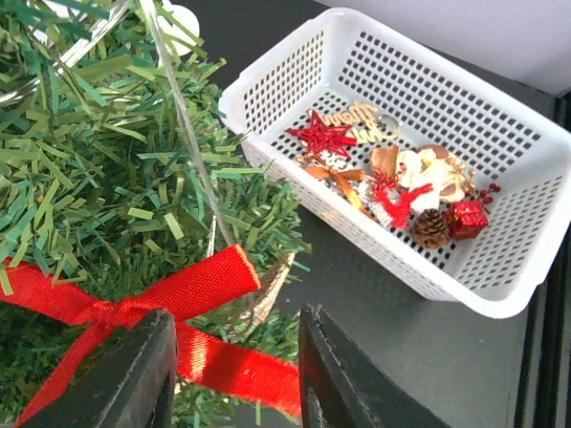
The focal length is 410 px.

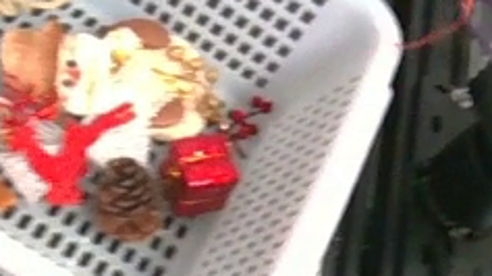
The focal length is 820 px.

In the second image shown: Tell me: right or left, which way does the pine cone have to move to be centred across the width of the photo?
right
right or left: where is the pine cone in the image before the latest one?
right
